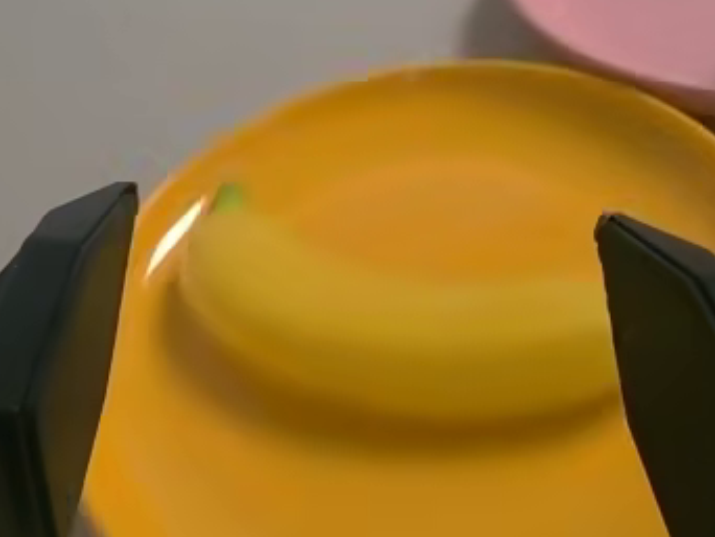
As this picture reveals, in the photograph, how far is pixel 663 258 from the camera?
11.0 cm

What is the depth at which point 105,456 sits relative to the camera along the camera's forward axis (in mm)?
227

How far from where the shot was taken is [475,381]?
214 millimetres

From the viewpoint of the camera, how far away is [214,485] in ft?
0.727

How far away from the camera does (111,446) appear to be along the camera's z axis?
0.230 m

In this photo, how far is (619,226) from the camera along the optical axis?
0.122 metres

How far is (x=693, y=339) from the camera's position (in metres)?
0.101
